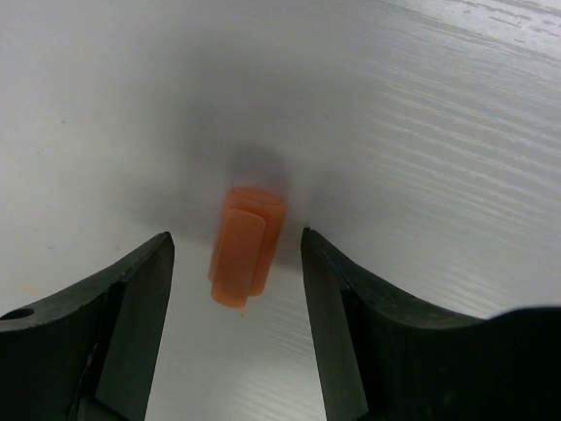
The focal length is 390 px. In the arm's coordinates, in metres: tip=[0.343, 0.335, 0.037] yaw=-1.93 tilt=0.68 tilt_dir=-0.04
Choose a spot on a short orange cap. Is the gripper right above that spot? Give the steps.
Short orange cap: pixel (247, 245)
Where the gripper would land: (237, 239)
Error right in the picture ≈ 0.006 m
Error up in the picture ≈ 0.001 m
Picture right, in the arm's axes = (cos(yaw), sin(yaw)) = (cos(-1.93), sin(-1.93)) = (-0.352, -0.936)
Picture up, in the arm's axes = (-sin(yaw), cos(yaw)) = (0.936, -0.352)
Move = error right · picture right + error up · picture up = 0.006 · (-0.352, -0.936) + 0.001 · (0.936, -0.352) = (-0.001, -0.006) m
Goal = tip + move = (0.343, 0.335) + (-0.001, -0.006) = (0.342, 0.329) m
Distance to move = √((-0.001)² + (-0.006)²) = 0.006 m
Lined up (within 0.02 m)? 0.006 < 0.02, so yes
